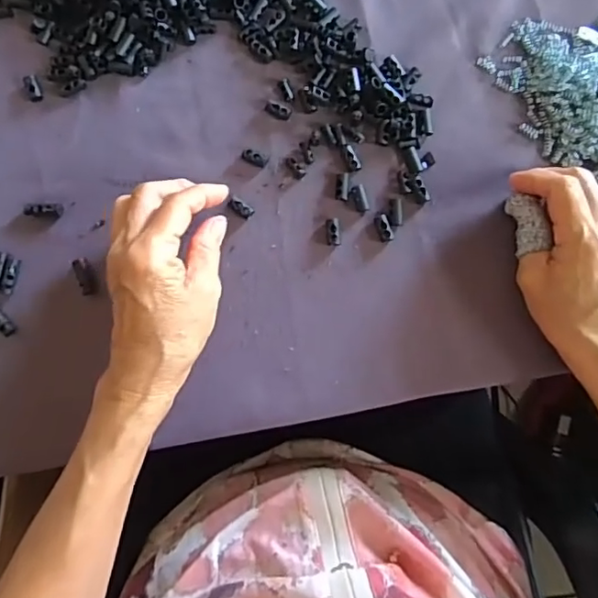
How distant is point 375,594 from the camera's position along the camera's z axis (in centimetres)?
32.2

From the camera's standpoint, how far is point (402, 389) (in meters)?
0.38

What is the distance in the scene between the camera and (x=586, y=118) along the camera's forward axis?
0.35 metres

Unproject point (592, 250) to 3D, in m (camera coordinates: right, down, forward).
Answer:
(0.165, -0.030, 0.305)

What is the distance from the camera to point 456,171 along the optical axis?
0.37 meters

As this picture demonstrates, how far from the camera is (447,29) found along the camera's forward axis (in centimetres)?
37.2

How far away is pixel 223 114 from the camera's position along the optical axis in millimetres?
382

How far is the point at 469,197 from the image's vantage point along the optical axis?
0.37 metres

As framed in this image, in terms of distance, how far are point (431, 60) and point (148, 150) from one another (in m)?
0.21

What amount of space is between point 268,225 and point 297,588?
20.8cm

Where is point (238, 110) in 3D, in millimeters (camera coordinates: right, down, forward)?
(-43, -138, 381)

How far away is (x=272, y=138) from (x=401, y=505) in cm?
26.2

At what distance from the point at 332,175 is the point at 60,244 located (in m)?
0.19

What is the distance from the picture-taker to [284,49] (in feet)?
1.23

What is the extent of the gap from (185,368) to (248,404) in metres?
0.07

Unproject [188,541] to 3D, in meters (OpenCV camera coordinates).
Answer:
(-0.072, 0.153, 0.415)

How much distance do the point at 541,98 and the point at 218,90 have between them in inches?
9.12

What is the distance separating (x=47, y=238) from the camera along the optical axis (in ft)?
1.28
